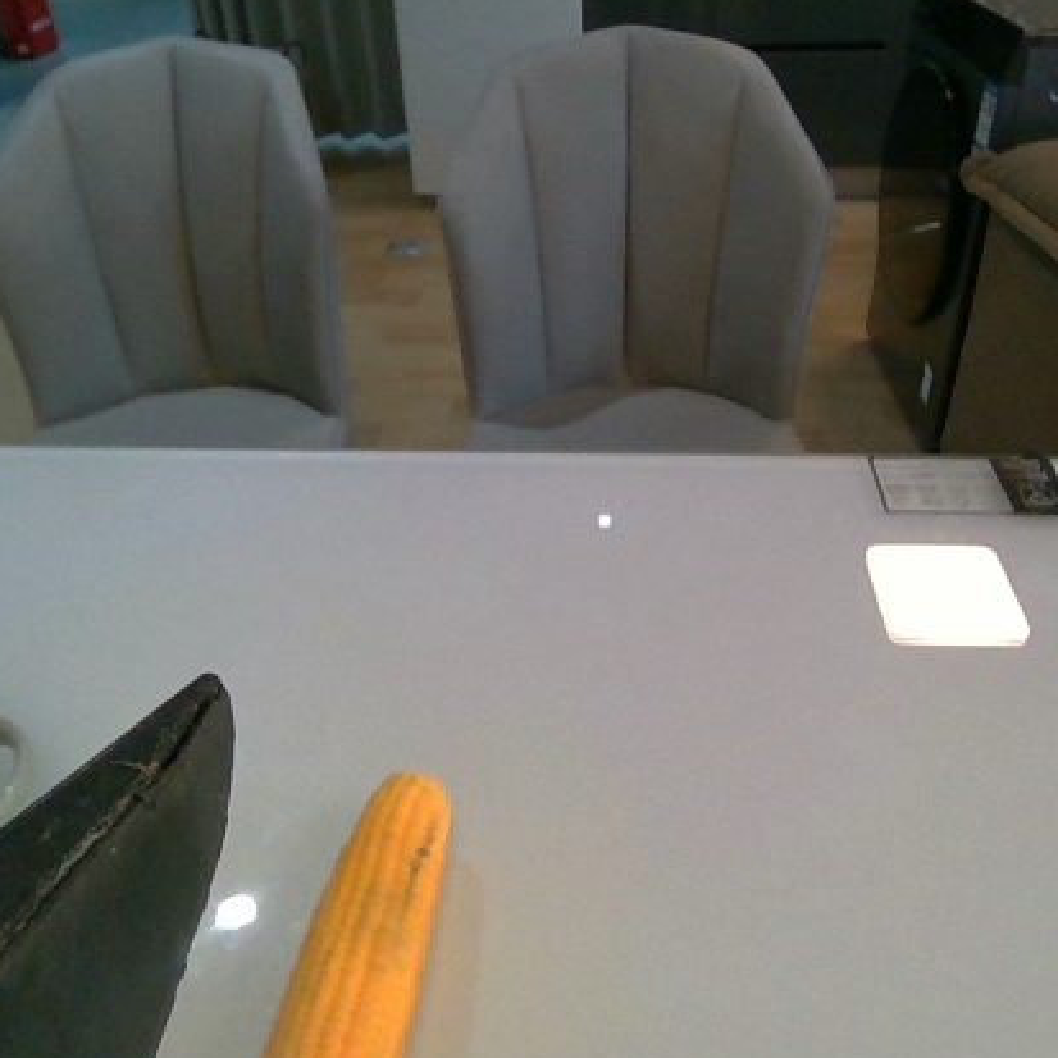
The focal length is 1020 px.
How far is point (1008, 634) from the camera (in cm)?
63.1
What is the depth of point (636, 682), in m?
0.597
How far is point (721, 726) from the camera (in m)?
0.566
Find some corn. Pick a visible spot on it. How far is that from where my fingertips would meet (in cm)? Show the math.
Where the fingertips would meet: pixel (646, 720), depth ~ 10.0 cm
Corn: pixel (347, 1010), depth ~ 35.8 cm
Forward = object depth - fingertip depth = 35.8 - 10.0 = 25.8 cm
Right of the fingertips ~ -8.6 cm
Down from the fingertips ~ 16.1 cm
Total distance = sqrt(forward**2 + right**2 + down**2) = sqrt(25.8**2 + (-8.6)**2 + 16.1**2) = 31.6 cm
